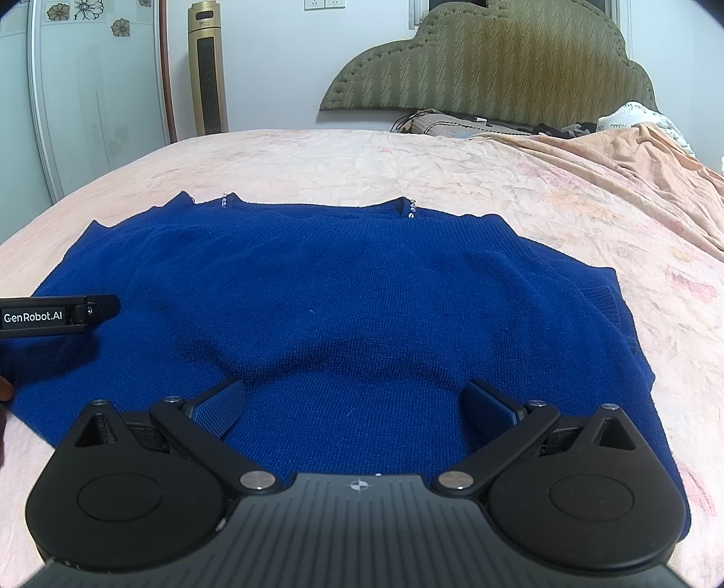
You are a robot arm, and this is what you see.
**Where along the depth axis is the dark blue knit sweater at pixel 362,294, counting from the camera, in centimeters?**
16.5 centimeters

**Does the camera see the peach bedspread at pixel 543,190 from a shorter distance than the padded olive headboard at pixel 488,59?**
yes

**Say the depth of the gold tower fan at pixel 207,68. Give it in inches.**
39.3 inches

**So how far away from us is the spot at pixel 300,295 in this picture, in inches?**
6.6 inches

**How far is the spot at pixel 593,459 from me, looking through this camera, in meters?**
0.054 meters

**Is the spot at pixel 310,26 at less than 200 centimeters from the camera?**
yes

